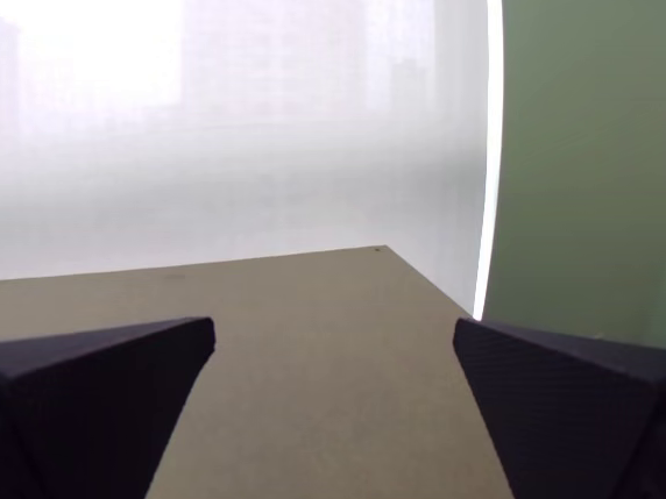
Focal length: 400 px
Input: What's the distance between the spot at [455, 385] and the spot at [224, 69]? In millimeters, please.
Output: 515 millimeters
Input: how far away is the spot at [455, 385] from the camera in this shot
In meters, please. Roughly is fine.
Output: 0.31 meters
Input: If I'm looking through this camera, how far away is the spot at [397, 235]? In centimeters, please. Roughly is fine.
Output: 71 centimeters
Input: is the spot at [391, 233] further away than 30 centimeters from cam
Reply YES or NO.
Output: YES
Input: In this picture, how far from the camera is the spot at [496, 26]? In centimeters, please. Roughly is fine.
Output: 63 centimeters
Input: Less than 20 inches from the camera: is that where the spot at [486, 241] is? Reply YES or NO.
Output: NO
